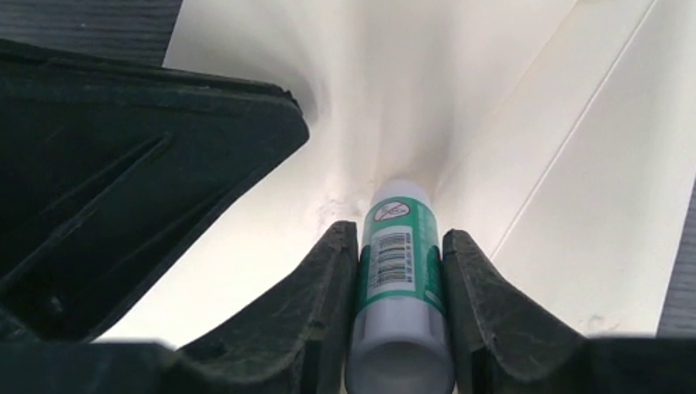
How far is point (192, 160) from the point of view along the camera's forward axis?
0.15 meters

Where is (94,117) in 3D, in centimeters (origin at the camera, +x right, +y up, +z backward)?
(-5.3, 1.7, -13.4)

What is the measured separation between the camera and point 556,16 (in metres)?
0.14

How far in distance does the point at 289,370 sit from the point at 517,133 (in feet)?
0.37

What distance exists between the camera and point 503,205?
16.9 centimetres

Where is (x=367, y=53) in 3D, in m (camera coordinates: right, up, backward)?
(0.006, 0.038, -0.161)

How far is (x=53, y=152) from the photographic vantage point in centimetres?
13.2

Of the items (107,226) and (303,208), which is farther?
(303,208)

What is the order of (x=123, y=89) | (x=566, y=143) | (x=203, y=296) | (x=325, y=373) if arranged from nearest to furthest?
(x=325, y=373), (x=123, y=89), (x=566, y=143), (x=203, y=296)

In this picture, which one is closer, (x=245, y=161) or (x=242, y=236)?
(x=245, y=161)

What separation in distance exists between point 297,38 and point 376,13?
0.075 feet

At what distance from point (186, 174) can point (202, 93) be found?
0.02 metres

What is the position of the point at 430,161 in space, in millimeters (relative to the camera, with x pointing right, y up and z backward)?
(24, 10, -169)

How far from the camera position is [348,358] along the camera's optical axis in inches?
4.28

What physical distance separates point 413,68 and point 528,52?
3.0cm

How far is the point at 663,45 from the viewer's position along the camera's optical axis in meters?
0.14

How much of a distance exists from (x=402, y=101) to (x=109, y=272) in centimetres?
8.4

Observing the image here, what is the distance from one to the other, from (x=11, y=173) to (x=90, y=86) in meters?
0.02

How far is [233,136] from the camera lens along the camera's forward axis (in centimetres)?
15.4

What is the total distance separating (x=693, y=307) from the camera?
0.549 ft

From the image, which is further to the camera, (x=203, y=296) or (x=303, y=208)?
(x=203, y=296)

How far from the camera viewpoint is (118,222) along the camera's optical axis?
0.14 metres

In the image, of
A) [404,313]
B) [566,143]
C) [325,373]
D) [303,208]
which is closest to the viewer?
[325,373]
